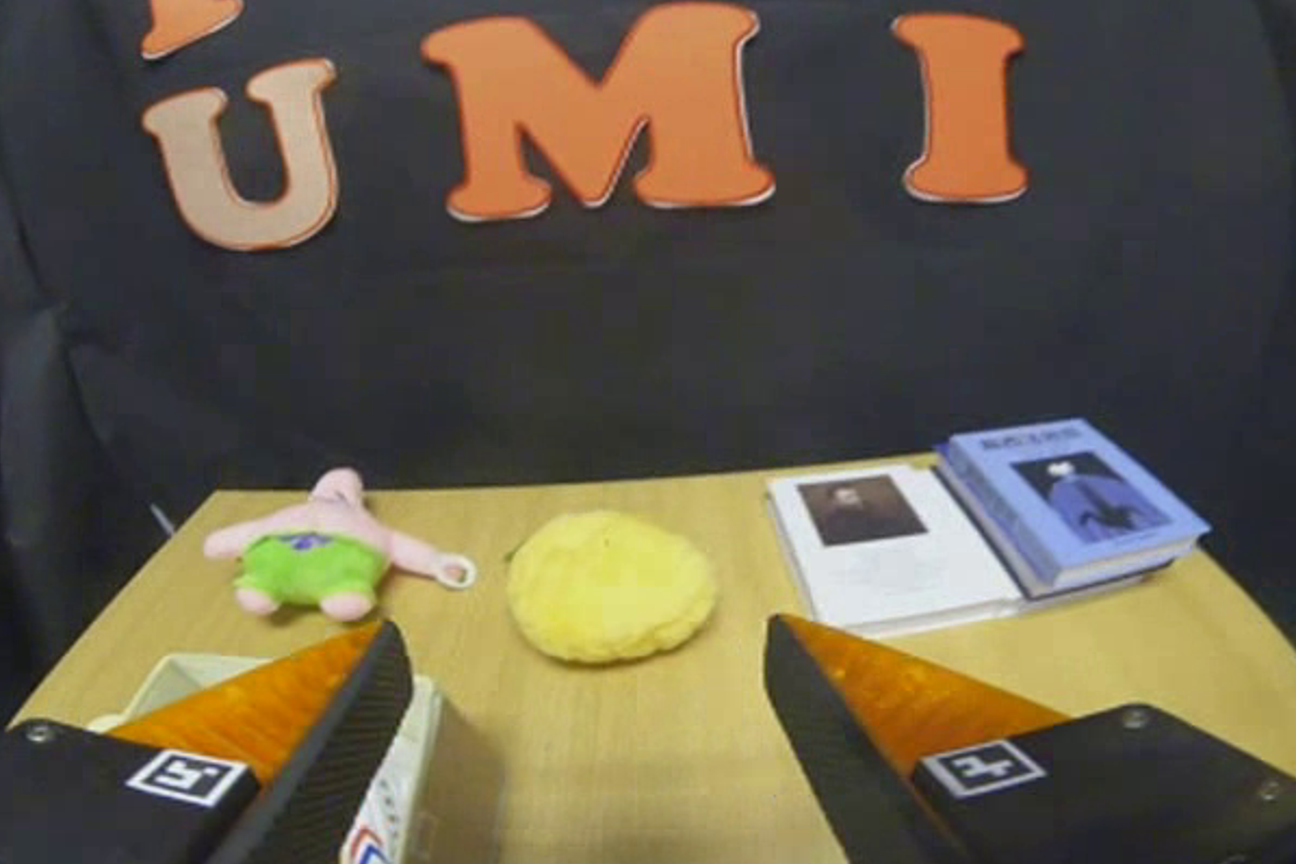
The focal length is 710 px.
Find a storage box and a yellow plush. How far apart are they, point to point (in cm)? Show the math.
Storage box: pixel (438, 765), depth ≈ 29.7 cm
Yellow plush: pixel (612, 574), depth ≈ 48.7 cm
Offset in the image plane ≈ 10.8 cm
Depth offset = 48.7 - 29.7 = 19.0 cm
Straight-line distance = √(offset in the image plane² + depth offset²) = √(10.8² + 19.0²) = 21.9 cm
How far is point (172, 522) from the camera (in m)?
1.002
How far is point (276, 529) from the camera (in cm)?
56.5
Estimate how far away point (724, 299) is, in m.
0.799
